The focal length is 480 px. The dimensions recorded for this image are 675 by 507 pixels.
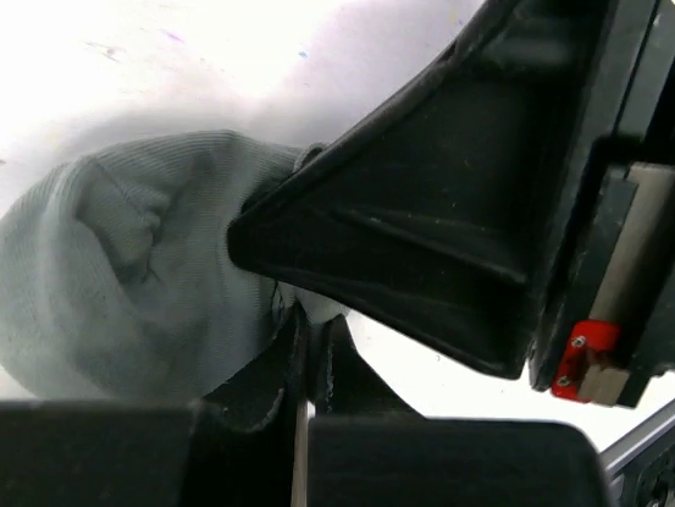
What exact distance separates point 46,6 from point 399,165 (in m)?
0.09

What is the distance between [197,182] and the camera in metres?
0.13

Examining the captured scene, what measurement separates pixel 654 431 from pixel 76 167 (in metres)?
0.44

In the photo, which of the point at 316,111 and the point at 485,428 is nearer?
the point at 485,428

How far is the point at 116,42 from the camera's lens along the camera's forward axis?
0.378 ft

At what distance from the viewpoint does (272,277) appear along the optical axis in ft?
0.41

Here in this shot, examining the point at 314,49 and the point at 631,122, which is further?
the point at 314,49

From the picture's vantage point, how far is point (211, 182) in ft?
0.43

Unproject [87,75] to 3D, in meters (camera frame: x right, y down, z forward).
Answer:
(-0.059, -0.042, 0.113)

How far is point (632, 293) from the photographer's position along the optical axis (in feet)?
0.27

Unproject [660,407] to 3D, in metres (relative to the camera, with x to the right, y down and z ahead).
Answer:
(0.263, 0.125, 0.380)

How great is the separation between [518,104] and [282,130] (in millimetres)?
77

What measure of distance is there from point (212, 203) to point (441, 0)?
110mm

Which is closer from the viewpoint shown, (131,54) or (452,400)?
(131,54)

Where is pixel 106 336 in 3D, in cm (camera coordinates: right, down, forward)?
(-5.9, 2.1, 12.1)

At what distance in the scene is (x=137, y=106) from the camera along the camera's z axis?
0.12 metres

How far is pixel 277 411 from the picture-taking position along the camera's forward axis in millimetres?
73

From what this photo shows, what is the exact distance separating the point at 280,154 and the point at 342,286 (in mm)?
44

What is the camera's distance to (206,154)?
0.418ft

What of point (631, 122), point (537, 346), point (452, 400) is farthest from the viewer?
point (452, 400)

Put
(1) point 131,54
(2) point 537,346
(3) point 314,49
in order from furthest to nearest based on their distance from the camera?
(3) point 314,49
(1) point 131,54
(2) point 537,346

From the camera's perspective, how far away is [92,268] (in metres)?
0.12

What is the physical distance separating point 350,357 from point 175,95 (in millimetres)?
81
